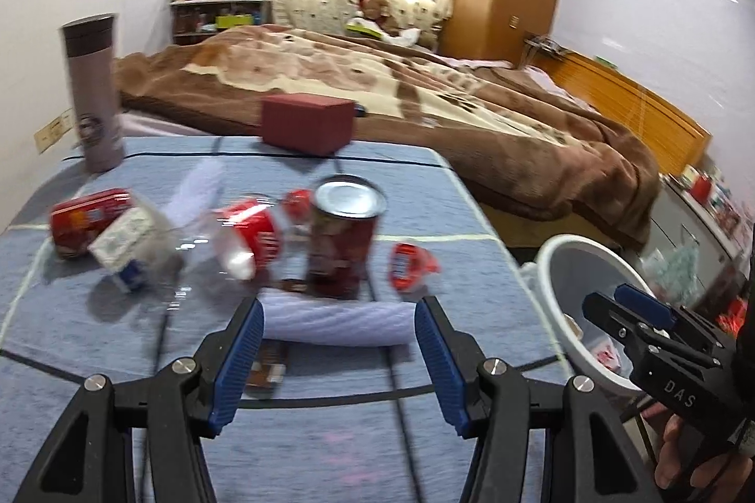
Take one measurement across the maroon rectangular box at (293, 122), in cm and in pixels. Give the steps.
True size: about 13.0 cm
Opposite edges: (260, 118), (353, 130)
Size in the image = sqrt((353 - 260)^2 + (130 - 118)^2) = 94 px
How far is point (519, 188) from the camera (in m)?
0.666
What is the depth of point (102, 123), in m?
0.301
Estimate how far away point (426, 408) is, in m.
0.182
